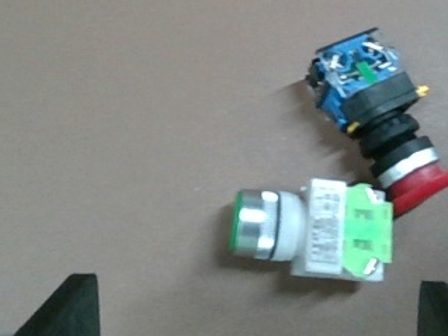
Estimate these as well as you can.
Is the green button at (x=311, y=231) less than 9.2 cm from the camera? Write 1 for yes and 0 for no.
0
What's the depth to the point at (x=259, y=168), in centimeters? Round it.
Roughly 24 cm.
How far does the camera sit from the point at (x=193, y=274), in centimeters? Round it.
It's 23 cm away.
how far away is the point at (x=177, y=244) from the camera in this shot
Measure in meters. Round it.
The point at (x=177, y=244) sits about 0.23 m away.
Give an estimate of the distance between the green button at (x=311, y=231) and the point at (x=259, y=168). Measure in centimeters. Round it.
Close to 5 cm.
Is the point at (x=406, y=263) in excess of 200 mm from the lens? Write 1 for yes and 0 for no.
1
